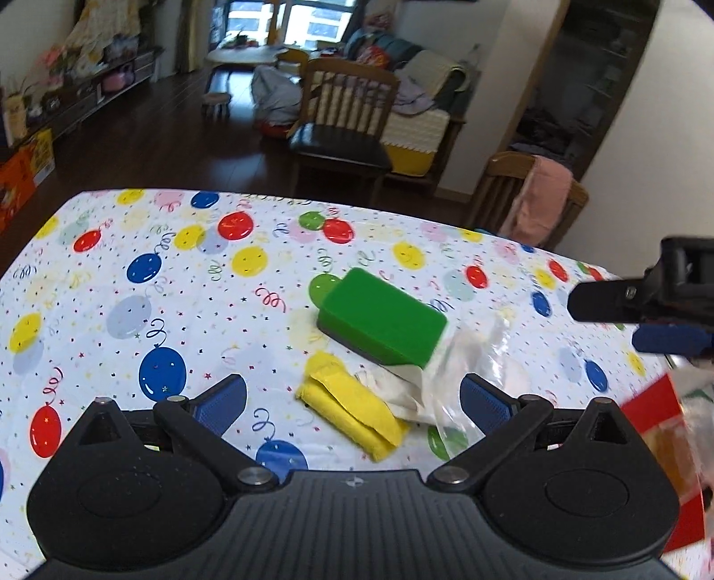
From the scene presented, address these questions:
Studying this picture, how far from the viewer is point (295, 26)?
3.20 meters

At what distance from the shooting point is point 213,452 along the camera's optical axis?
66 mm

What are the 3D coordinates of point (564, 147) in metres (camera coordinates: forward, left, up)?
(2.582, -2.078, 1.484)

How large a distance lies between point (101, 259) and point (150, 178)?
1722 millimetres

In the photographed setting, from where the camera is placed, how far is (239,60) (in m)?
2.22

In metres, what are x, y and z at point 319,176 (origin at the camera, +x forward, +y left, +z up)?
(1.785, 0.192, 0.673)

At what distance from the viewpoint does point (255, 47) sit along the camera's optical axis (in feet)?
8.82

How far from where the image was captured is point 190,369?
24.9 cm

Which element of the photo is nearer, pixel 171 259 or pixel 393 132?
pixel 171 259

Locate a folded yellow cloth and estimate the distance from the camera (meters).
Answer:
(353, 415), 0.238 meters

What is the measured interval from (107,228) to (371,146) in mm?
1283

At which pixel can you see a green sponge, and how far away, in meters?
[384, 321], 0.291 meters

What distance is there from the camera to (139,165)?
1.67 meters

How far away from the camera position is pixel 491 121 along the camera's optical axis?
1671 millimetres

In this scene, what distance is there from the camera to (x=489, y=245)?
18.59 inches

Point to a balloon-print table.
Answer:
(134, 277)

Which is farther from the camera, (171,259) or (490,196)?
(490,196)

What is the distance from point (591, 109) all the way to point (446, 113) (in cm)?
201.7

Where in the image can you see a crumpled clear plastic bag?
(464,357)

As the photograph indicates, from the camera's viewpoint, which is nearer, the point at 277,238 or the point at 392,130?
the point at 277,238

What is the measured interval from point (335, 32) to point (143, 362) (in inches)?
182.17
